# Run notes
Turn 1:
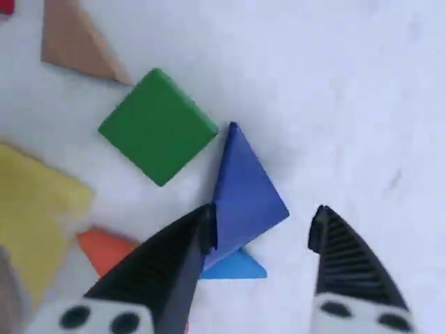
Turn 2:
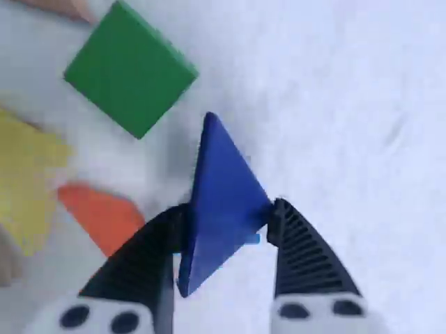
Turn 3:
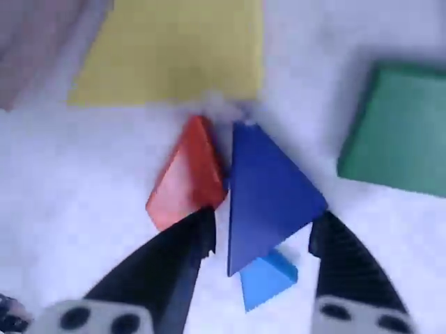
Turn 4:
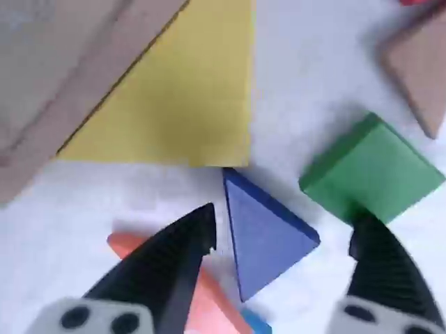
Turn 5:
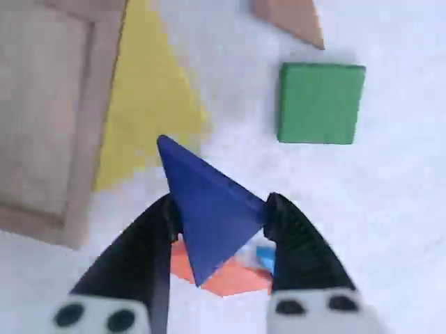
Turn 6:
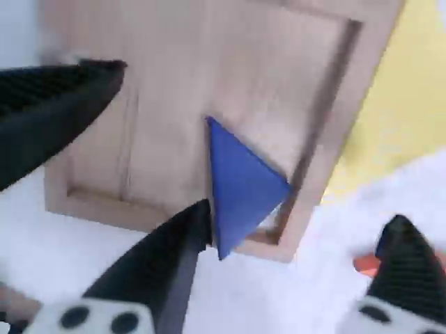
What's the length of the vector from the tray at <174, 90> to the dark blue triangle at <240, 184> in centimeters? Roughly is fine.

5 cm

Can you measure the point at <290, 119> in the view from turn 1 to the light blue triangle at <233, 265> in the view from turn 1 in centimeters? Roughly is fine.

7 cm

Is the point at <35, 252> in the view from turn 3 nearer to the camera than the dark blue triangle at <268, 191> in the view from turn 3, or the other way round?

the dark blue triangle at <268, 191> in the view from turn 3

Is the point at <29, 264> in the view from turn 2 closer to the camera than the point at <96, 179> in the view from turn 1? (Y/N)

N

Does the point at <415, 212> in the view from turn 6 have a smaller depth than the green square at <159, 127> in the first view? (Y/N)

N

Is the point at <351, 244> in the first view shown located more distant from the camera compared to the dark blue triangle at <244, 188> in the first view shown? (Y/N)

N

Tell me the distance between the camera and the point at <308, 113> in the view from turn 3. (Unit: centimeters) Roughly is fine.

10 cm

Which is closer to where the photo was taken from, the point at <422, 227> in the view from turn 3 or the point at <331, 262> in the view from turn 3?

the point at <331, 262> in the view from turn 3

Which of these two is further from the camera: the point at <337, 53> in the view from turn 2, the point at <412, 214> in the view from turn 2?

the point at <412, 214> in the view from turn 2

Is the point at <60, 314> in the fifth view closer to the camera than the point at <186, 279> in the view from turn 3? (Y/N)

Y

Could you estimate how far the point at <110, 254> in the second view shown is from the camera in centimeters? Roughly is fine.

16 cm

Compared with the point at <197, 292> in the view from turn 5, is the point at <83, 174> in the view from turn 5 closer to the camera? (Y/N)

Y

